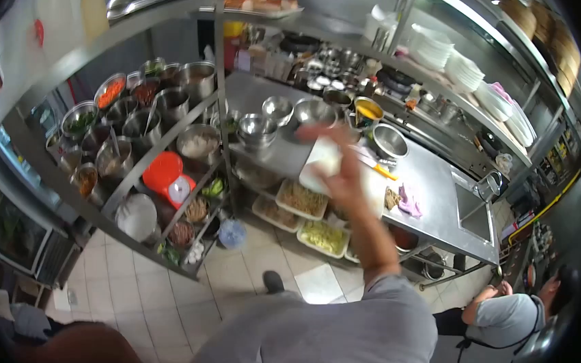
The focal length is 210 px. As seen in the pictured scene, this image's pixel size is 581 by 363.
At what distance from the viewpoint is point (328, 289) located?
4.694ft

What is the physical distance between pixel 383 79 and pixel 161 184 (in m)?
2.010

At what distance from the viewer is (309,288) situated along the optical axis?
1433mm

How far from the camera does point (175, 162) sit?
2.288 ft

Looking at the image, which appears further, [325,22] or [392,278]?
[325,22]

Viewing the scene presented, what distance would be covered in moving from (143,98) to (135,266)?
144.7 cm

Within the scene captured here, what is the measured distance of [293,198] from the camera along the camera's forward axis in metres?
1.114

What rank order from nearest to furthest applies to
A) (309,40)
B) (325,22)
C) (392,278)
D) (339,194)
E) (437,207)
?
1. (339,194)
2. (392,278)
3. (437,207)
4. (325,22)
5. (309,40)

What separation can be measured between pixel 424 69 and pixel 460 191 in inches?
43.31

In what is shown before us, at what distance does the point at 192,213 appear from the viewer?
1.020 meters

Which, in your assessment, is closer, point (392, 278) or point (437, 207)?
point (392, 278)

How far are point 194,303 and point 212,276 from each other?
0.830 feet

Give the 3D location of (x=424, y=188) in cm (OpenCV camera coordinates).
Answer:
(72.6, 4.8, 97.0)

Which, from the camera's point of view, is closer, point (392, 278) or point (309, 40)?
point (392, 278)

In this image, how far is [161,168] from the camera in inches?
26.84

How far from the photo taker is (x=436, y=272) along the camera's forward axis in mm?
1285

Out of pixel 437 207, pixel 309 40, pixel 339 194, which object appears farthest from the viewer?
pixel 309 40

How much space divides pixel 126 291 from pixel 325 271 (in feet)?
5.235

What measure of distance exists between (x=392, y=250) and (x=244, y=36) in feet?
8.154

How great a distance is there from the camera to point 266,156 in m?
0.989

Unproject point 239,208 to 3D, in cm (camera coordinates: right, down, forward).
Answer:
(-39.7, 21.2, 159.4)

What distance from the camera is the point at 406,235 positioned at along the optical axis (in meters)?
1.118

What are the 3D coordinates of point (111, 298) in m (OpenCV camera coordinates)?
(-1.386, 0.970, 0.996)
